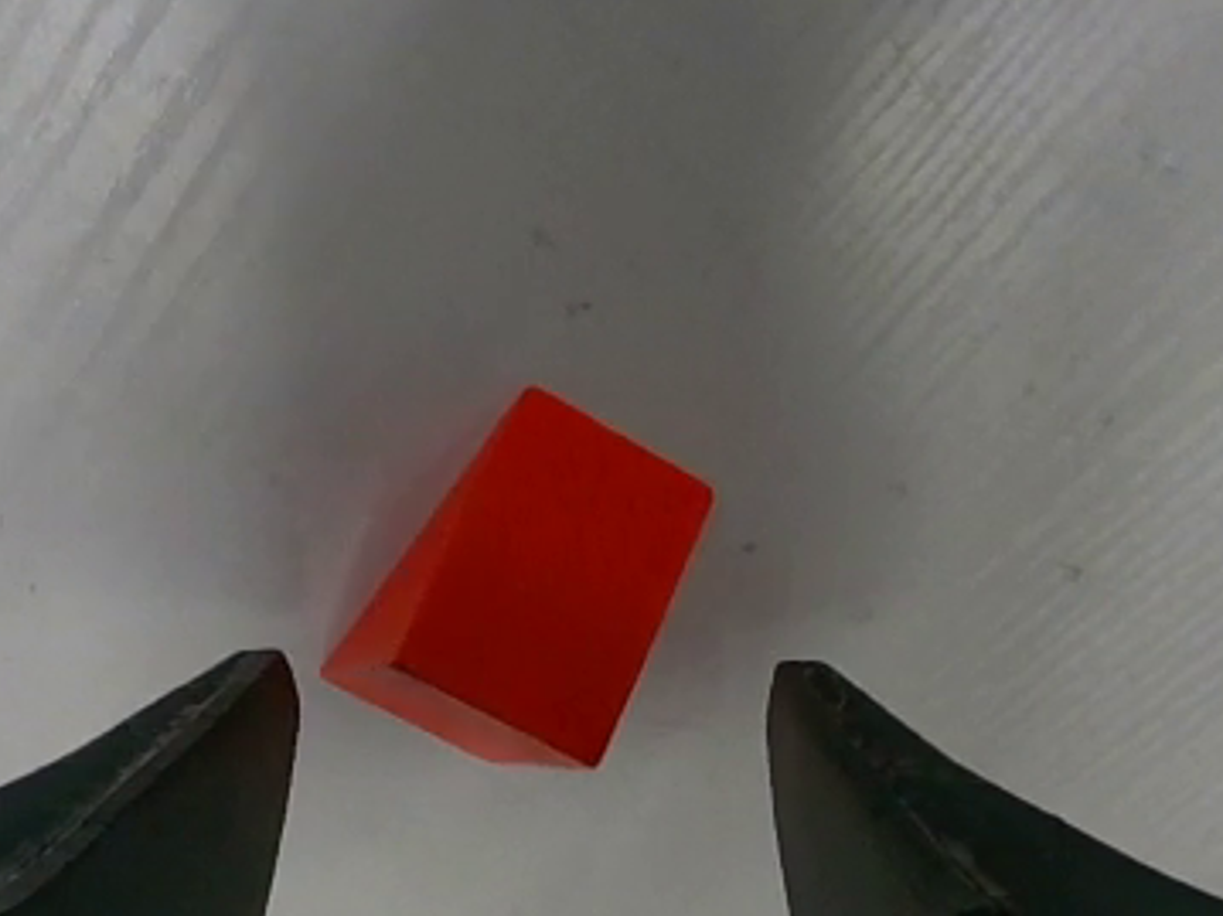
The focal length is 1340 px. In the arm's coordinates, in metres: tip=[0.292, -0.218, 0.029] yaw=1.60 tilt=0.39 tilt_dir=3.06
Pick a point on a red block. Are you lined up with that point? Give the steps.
Red block: pixel (543, 566)
Spot straight below the gripper: (531, 686)
Offset right in the picture ≈ 0.002 m
Offset up in the picture ≈ 0.020 m
Picture right, in the arm's axes = (cos(yaw), sin(yaw)) = (cos(1.60), sin(1.60)) = (-0.029, 1.000)
Picture up, in the arm's axes = (-sin(yaw), cos(yaw)) = (-1.000, -0.029)
Move = offset right × picture right + offset up × picture up = 0.002 × (-0.029, 1.000) + 0.020 × (-1.000, -0.029) = (-0.020, 0.001) m
Goal = tip + move = (0.292, -0.218) + (-0.020, 0.001) = (0.272, -0.217) m
Distance to move = √((-0.020)² + 0.001²) = 0.02002 m
Lined up (within 0.02 m)? 0.02002 ≥ 0.02, so no
